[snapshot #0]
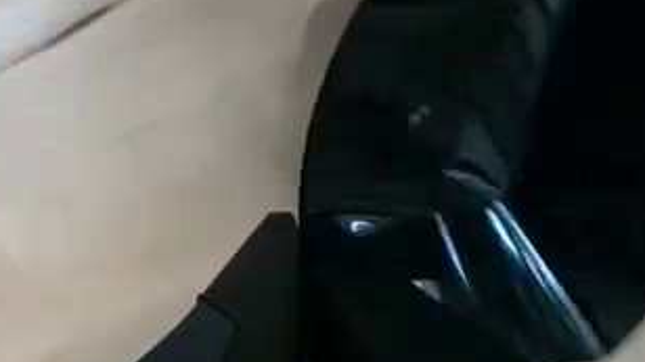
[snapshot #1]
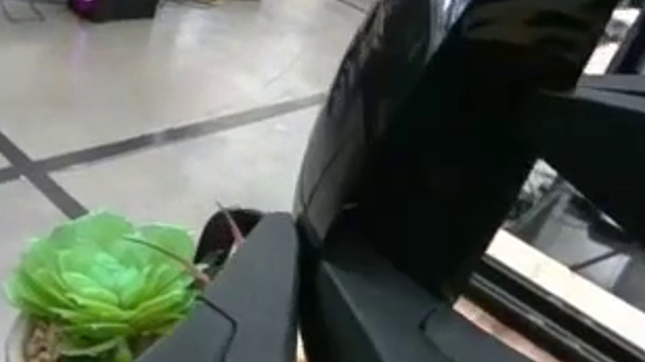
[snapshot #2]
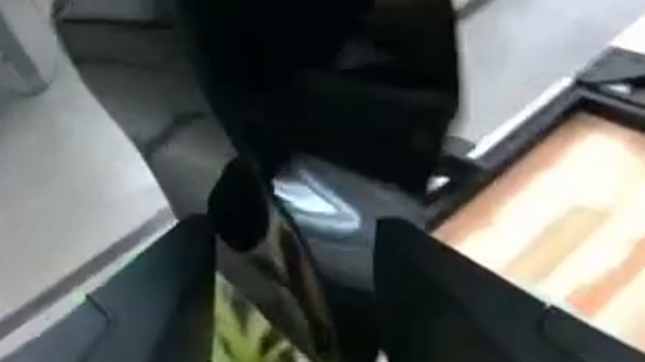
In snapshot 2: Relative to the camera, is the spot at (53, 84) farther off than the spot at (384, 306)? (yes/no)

Yes.

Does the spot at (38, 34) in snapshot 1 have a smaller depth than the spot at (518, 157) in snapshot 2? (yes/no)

No.

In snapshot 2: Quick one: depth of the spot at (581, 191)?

0.583 metres.

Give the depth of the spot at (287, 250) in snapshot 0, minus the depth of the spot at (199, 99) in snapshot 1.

-2.911 metres.

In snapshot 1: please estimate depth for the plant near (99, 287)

0.312 metres.

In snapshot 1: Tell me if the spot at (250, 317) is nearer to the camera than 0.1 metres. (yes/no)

Yes.

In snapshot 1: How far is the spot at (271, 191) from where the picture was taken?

2.535 metres.

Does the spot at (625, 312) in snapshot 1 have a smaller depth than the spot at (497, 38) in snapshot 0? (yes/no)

No.

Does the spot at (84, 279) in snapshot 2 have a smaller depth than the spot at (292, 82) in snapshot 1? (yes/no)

Yes.

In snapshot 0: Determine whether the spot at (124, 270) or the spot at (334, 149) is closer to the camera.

The spot at (334, 149).

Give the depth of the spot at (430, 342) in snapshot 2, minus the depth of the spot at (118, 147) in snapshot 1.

-2.332 metres.

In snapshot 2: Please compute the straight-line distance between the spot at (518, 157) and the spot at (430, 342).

0.558 metres.

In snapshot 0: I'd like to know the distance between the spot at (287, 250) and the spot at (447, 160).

0.044 metres.

